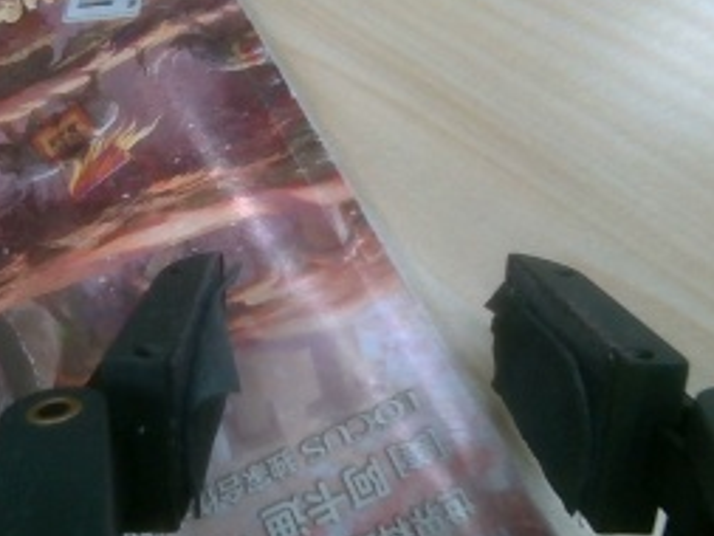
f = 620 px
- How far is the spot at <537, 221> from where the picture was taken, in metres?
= 0.128
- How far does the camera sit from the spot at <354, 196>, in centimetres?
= 13.0
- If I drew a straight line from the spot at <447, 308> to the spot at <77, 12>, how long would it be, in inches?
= 4.6
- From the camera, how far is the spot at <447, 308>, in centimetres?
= 12.0
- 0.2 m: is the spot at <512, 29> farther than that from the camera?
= nope
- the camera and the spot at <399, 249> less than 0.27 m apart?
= yep
